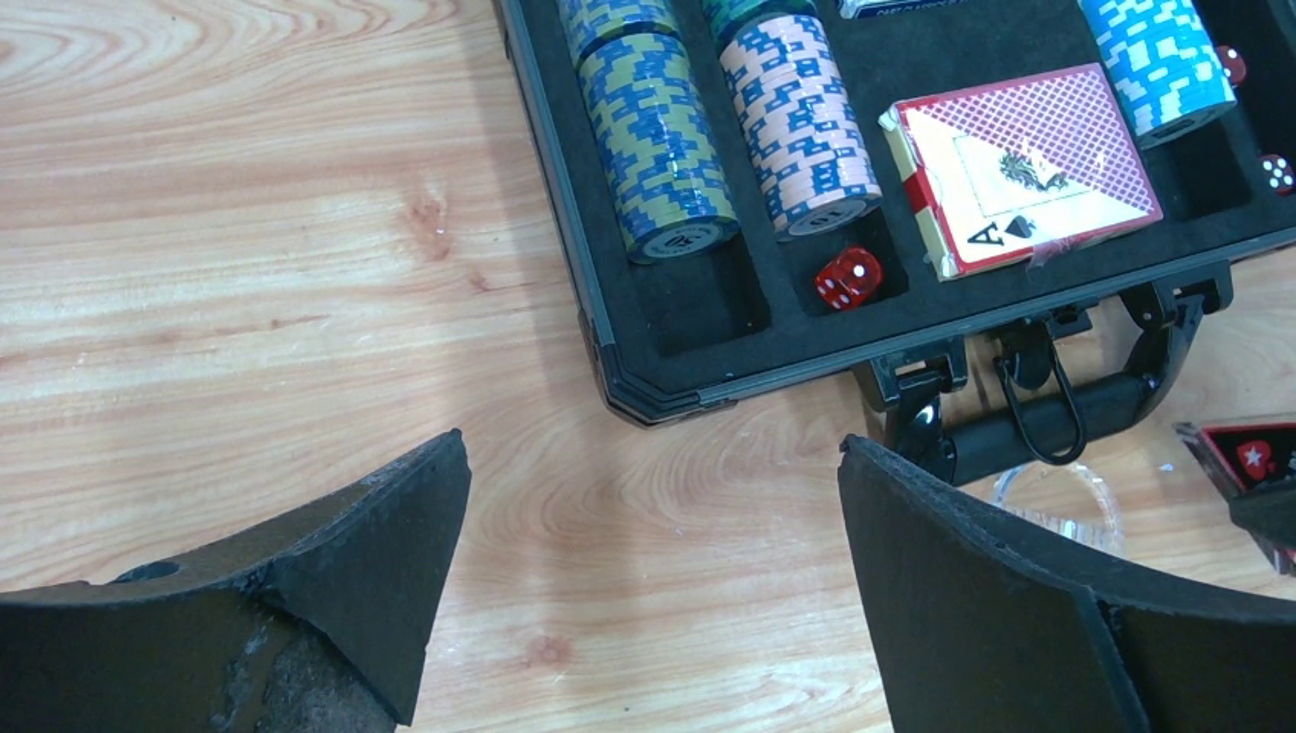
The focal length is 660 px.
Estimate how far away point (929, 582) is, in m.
0.102
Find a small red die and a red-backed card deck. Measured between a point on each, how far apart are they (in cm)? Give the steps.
Small red die: at (848, 281), depth ≈ 23.2 cm
Red-backed card deck: at (1014, 151), depth ≈ 23.6 cm
Offset in the image plane ≈ 7.7 cm
Depth offset = 23.6 − 23.2 = 0.4 cm
Straight-line distance = √(offset in the image plane² + depth offset²) = √(7.7² + 0.4²) = 7.7 cm
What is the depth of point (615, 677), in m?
0.240
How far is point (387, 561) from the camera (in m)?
0.104
